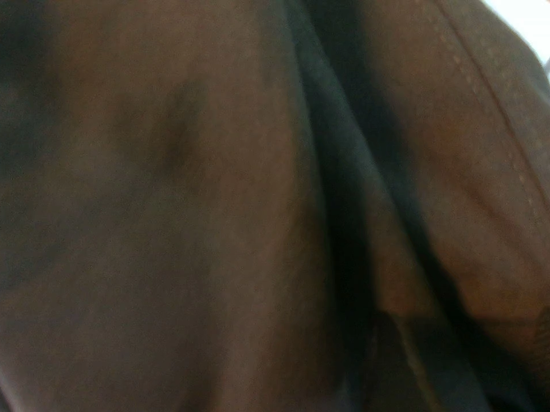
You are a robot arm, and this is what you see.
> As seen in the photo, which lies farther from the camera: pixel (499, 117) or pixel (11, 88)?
Pixel (11, 88)
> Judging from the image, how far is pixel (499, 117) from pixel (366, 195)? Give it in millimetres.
34 millimetres
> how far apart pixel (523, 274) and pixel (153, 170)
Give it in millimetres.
91 millimetres
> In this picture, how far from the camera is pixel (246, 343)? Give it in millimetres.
122 millimetres
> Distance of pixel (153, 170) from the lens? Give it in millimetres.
133 millimetres
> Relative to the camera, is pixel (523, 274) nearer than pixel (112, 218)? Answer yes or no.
Yes
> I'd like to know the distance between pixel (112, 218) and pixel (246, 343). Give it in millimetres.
48 millimetres
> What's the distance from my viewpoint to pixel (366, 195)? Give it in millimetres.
123 millimetres
